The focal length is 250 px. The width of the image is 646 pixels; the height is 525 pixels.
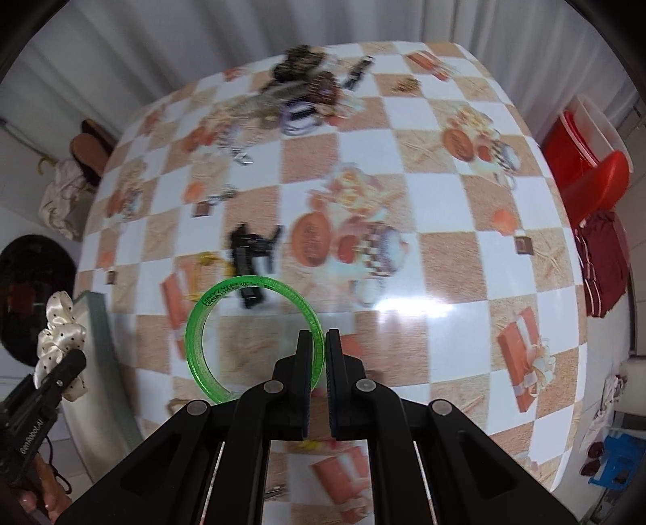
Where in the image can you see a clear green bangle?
(210, 318)

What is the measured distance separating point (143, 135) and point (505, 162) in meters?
0.582

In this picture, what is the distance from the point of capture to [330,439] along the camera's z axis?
0.185 meters

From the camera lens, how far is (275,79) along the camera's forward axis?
26.9cm

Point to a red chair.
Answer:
[605,181]

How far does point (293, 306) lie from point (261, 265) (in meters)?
0.051

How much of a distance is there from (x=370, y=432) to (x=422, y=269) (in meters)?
0.170

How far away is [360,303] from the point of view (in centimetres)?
20.8

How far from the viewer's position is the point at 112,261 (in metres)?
0.271

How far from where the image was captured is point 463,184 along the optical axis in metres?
0.214

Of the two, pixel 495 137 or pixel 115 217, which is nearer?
pixel 495 137

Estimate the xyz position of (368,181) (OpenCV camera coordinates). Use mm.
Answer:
(51, -93, 231)

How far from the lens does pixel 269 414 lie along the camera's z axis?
65 millimetres

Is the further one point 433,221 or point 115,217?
point 115,217

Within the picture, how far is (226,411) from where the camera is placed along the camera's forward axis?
0.216ft

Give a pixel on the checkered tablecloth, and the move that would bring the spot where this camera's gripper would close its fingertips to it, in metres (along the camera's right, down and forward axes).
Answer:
[403,210], offset (0.081, -0.098, 0.089)

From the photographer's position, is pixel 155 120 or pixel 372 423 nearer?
pixel 372 423

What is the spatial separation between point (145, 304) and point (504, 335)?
386mm

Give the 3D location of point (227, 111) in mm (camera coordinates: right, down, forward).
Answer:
(-134, -247, 297)

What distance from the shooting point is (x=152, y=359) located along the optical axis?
230 millimetres
